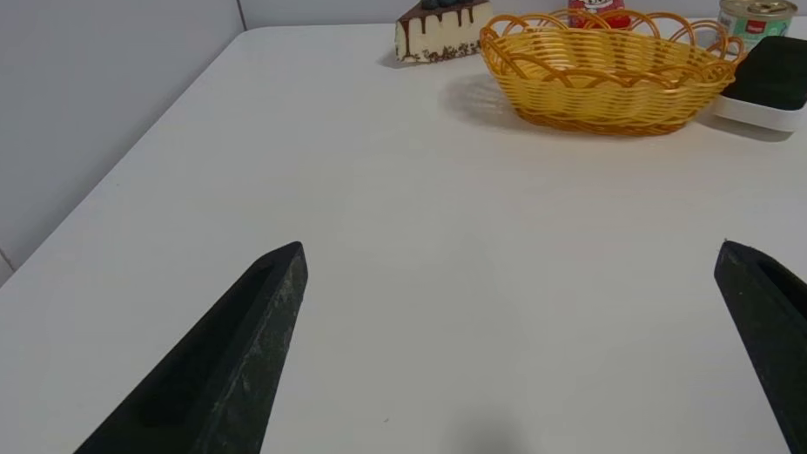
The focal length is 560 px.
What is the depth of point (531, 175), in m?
0.36
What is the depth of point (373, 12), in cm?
59.6
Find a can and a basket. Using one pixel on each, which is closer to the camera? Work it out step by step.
Can: at (756, 16), depth ≈ 48.4 cm
Basket: at (594, 78), depth ≈ 39.4 cm
Compare the depths: 39.4 < 48.4
Closer to the camera: basket
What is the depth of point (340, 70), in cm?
50.4
